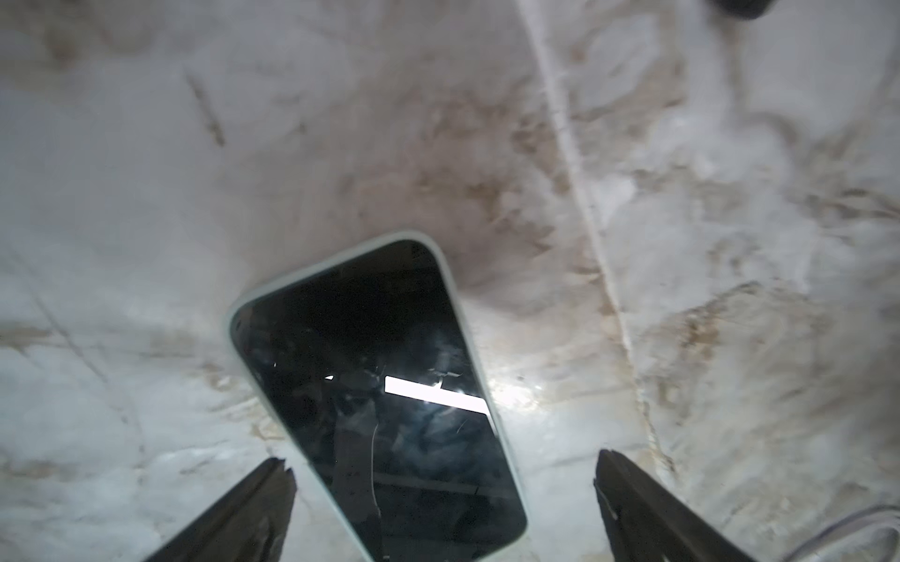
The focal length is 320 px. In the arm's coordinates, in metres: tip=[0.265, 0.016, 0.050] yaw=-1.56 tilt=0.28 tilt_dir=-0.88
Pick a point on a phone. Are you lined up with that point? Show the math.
Phone: at (351, 340)
Spot straight below the gripper: (427, 404)
Offset right in the image ~ -0.027 m
Offset up in the image ~ 0.028 m
Image right, in the arm's axes = (cos(yaw), sin(yaw)) = (cos(-1.56), sin(-1.56)) = (0.011, -1.000)
Image up, in the arm's axes = (-sin(yaw), cos(yaw)) = (1.000, 0.011)
Move = offset right * image right + offset up * image up = -0.027 * (0.011, -1.000) + 0.028 * (1.000, 0.011) = (0.028, 0.027) m
Goal = tip + move = (0.265, 0.016) + (0.028, 0.027) = (0.293, 0.043) m
Length of the move = sqrt(0.028**2 + 0.027**2) = 0.039 m
Lined up (within 0.02 m)? 0.039 >= 0.02, so no
